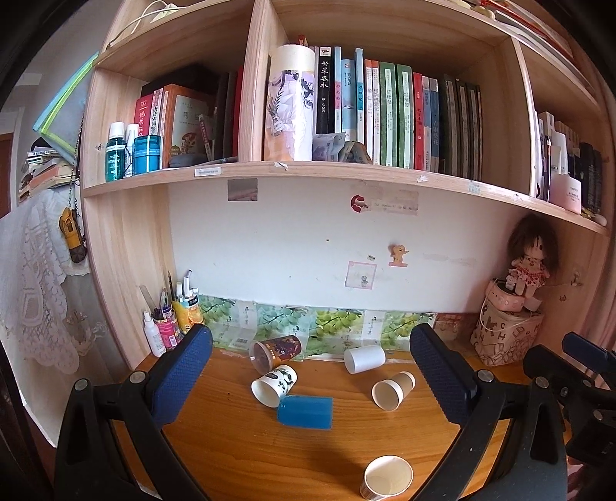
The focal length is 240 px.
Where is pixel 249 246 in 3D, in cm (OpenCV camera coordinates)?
(-15.5, -2.9, 60.5)

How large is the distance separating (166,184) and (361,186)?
0.535 m

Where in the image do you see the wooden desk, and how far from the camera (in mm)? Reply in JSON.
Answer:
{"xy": [238, 444], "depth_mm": 322}

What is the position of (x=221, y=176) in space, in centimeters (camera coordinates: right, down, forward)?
(-10.5, -9.7, 25.9)

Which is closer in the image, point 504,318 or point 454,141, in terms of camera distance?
point 454,141

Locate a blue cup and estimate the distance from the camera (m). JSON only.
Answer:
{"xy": [305, 412], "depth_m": 0.362}

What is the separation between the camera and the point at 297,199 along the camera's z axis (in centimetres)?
55.3

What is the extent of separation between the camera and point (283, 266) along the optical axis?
2.007ft

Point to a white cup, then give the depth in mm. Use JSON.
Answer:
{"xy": [363, 358], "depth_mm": 512}

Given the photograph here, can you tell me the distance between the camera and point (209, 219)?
0.595 metres

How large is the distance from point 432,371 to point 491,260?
25.65 inches

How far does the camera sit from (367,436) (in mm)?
350

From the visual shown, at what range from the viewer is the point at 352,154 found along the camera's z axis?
0.278m

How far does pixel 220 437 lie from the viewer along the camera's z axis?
1.078 ft

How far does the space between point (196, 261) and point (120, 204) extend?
0.289 m

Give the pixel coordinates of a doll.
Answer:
(530,272)

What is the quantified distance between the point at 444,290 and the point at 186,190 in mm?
767

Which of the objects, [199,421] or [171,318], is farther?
[171,318]

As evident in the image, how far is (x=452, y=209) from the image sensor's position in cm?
50.9

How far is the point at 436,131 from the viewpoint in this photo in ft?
1.104

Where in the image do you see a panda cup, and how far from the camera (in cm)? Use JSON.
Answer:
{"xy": [273, 386], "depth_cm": 40.8}

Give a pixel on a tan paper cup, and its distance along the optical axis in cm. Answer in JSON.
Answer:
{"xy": [393, 390], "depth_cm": 39.5}
